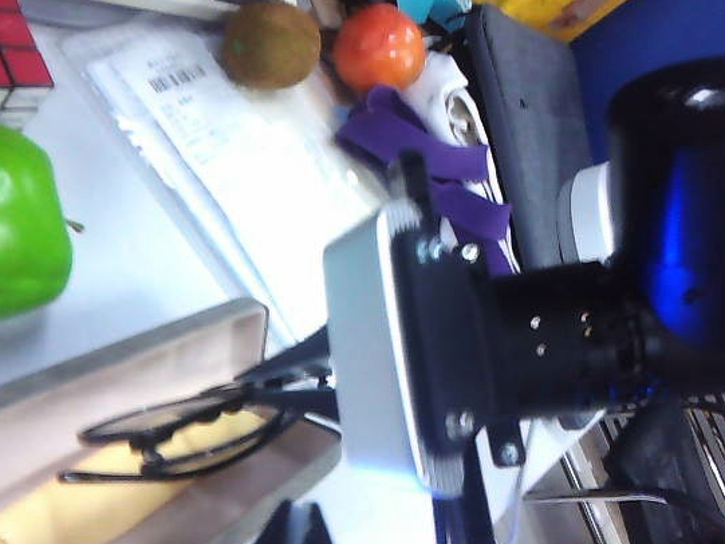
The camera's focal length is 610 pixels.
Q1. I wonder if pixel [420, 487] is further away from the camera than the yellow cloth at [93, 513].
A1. no

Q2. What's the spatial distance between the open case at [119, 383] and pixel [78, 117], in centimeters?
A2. ~16.3cm

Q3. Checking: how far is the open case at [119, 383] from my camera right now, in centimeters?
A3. The depth is 27.1cm.

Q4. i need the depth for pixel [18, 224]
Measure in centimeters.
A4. Close to 22.4cm.

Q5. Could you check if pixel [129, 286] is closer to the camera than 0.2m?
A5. no

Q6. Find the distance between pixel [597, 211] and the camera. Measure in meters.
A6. Approximately 0.619m.

